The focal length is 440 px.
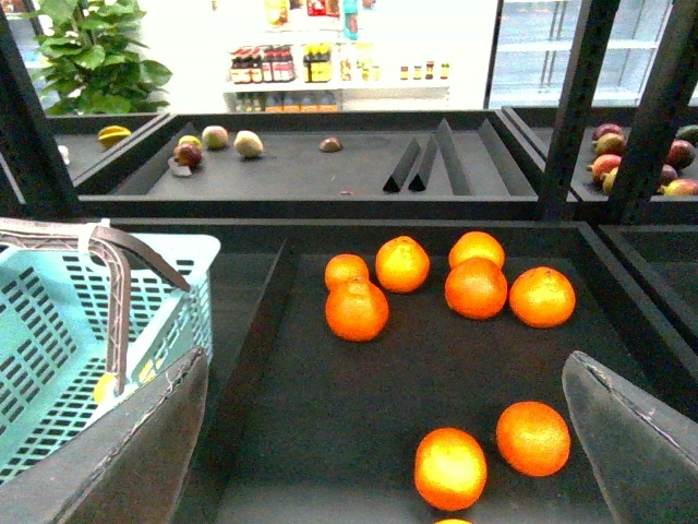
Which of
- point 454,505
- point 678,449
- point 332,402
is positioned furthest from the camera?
point 332,402

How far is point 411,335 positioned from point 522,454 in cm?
25.9

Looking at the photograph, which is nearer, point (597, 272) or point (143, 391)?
point (143, 391)

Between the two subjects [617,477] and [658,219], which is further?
[658,219]

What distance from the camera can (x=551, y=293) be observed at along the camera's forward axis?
66.0 centimetres

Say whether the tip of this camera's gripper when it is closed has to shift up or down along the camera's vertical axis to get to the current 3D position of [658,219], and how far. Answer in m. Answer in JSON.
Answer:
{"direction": "up", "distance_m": 0.117}

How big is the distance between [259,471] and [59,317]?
39.2 centimetres

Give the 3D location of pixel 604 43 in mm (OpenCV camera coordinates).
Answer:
(405, -355, 682)

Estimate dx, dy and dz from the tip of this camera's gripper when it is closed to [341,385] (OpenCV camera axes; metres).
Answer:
(-0.019, 0.147, 0.519)

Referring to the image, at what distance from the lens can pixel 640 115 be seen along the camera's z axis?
0.747 meters

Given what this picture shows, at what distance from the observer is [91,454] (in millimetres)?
66

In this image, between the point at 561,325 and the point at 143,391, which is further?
the point at 561,325

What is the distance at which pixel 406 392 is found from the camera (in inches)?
23.79

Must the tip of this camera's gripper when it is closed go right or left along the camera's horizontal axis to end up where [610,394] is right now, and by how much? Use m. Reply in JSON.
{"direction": "right", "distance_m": 0.043}

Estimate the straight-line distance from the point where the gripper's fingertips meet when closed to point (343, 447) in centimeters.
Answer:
48.7

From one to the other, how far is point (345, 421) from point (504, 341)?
0.922 ft

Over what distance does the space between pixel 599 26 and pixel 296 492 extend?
0.793 metres

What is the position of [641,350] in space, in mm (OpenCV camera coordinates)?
(420, 120, 618)

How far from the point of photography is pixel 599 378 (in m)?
0.088

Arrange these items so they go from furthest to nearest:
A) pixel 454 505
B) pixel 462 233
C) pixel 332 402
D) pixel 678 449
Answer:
pixel 462 233 > pixel 332 402 > pixel 454 505 > pixel 678 449

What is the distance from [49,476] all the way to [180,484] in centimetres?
3.0

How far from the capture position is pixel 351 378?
2.063ft

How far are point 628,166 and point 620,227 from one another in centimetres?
11.5

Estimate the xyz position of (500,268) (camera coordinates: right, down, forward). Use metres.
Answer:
(0.266, 0.001, 0.767)

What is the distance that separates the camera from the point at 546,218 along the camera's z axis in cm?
86.8

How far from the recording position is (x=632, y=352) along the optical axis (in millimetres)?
636

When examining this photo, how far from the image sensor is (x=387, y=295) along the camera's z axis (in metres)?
0.776
